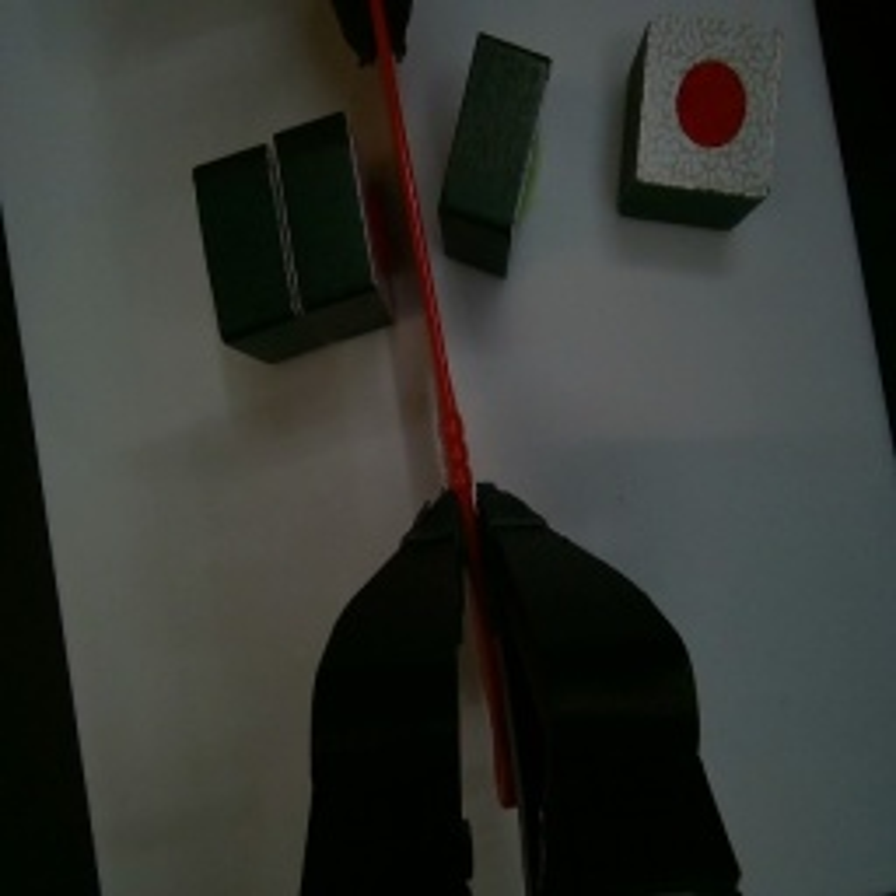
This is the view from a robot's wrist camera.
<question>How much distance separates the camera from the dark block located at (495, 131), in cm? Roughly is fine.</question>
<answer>~12 cm</answer>
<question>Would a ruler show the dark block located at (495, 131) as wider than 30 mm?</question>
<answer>no</answer>
